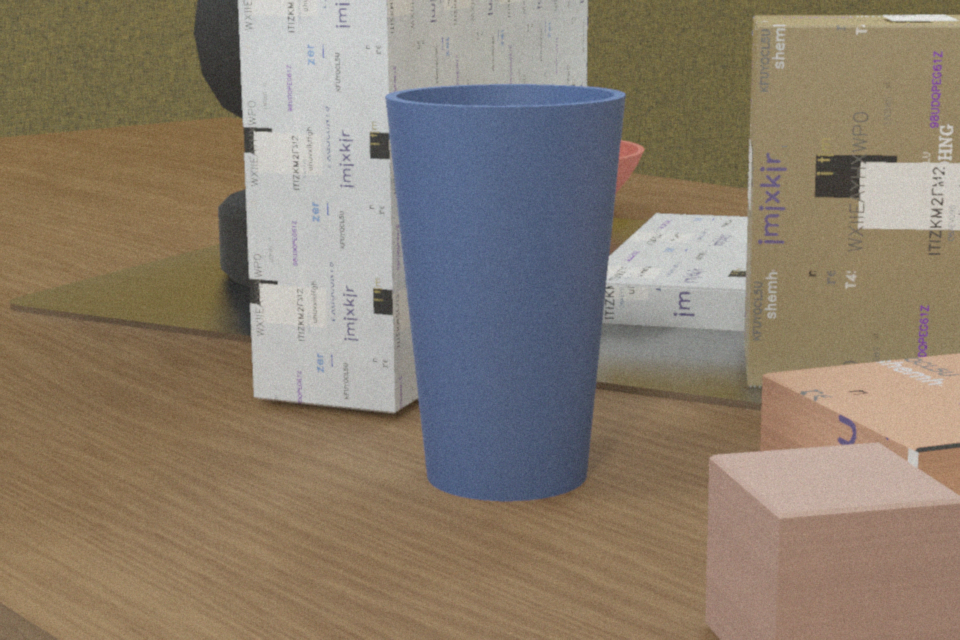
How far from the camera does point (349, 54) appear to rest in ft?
1.735

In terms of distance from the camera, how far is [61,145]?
127.8cm

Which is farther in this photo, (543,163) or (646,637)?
(543,163)

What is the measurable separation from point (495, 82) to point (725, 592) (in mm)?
282

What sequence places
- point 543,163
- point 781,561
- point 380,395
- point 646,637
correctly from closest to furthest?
point 781,561 < point 646,637 < point 543,163 < point 380,395

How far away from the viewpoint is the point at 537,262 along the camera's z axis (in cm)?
45.3

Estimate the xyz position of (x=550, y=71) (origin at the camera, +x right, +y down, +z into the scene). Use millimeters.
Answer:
(28, -97, 662)

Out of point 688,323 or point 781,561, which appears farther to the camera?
point 688,323

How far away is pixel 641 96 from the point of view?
3544mm

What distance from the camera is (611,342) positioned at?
64.3cm

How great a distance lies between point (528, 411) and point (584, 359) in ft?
0.073

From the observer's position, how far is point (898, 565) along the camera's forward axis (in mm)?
348

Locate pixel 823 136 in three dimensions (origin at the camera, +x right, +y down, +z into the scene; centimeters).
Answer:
(11.3, -6.0, 55.6)

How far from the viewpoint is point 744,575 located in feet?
1.184

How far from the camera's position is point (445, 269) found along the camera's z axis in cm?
45.8

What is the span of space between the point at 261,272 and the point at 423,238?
113mm

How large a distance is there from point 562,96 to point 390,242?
7.8cm

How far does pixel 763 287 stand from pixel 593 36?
296.5 cm

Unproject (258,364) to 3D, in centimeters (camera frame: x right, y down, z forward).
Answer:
(-7.4, 1.5, 56.6)

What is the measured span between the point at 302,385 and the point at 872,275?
194 mm

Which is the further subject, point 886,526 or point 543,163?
point 543,163

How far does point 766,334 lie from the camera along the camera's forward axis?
0.573 metres

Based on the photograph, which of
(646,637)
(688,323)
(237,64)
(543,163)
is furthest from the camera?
(237,64)
